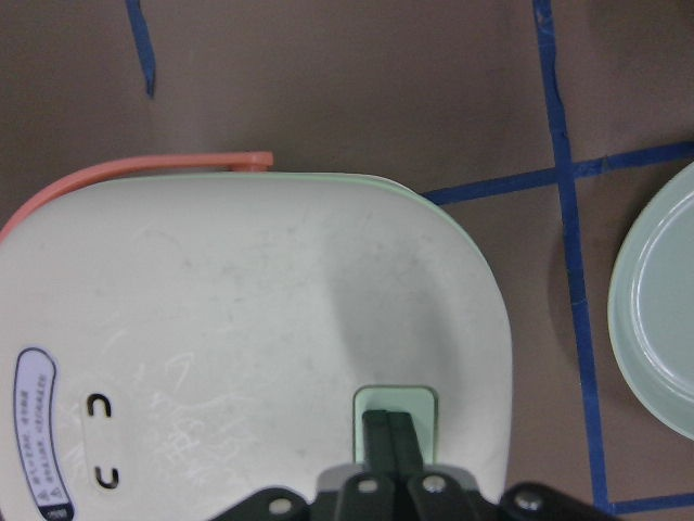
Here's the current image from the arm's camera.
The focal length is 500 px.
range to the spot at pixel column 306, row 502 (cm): 10.8
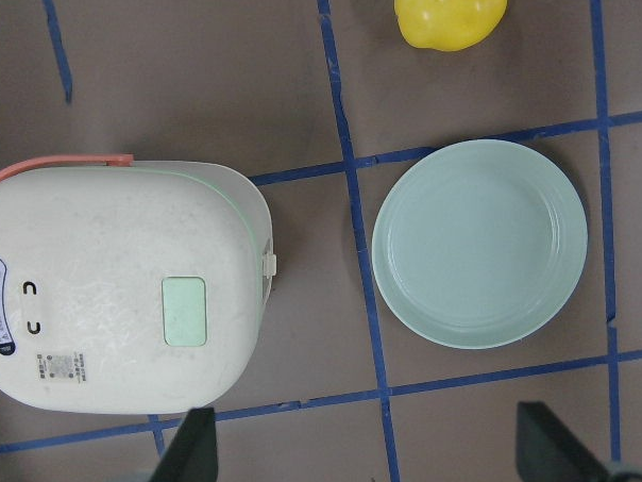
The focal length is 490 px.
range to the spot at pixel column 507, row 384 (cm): 51.3
